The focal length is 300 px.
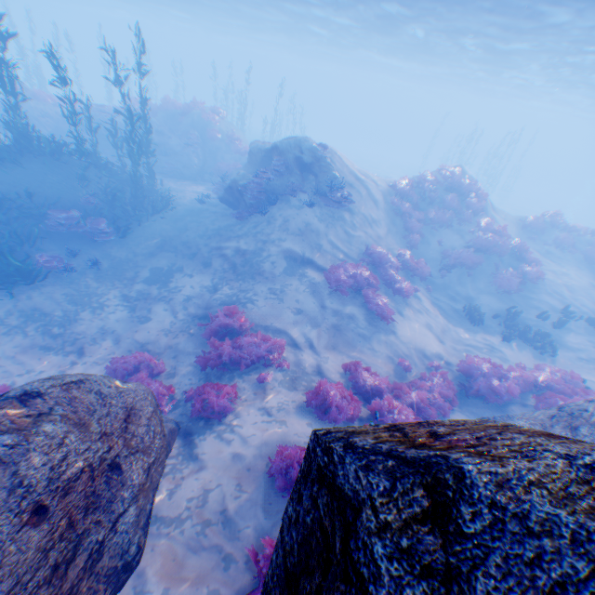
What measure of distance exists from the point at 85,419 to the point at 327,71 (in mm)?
89842

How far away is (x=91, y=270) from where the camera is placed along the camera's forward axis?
1198cm

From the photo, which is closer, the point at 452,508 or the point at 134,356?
the point at 452,508

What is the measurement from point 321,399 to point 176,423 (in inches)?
134

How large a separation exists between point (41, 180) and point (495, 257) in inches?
885

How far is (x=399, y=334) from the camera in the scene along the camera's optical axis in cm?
1141

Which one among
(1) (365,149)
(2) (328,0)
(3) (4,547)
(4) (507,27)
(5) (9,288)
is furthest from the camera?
(1) (365,149)

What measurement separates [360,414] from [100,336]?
8931mm

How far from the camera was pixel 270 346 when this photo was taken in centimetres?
907

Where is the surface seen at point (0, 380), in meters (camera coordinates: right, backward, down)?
(-8.51, -8.52, 2.38)

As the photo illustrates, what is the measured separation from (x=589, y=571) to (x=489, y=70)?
45.8 meters

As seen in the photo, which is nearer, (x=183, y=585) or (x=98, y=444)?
(x=98, y=444)

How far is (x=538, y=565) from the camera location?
3.66ft

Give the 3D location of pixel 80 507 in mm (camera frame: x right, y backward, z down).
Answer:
(-2404, -3295, 2322)

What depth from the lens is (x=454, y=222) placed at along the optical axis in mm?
17625

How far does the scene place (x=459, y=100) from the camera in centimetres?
7169

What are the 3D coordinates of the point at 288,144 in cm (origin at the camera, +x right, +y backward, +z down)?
(-44, -1473, -757)

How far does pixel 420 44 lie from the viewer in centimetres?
2866

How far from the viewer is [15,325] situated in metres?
9.85

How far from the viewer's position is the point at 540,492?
129cm

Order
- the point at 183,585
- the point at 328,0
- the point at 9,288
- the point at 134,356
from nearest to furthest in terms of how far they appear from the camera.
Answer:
the point at 183,585
the point at 134,356
the point at 9,288
the point at 328,0

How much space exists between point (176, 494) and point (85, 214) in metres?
13.3

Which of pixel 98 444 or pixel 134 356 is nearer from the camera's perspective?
pixel 98 444
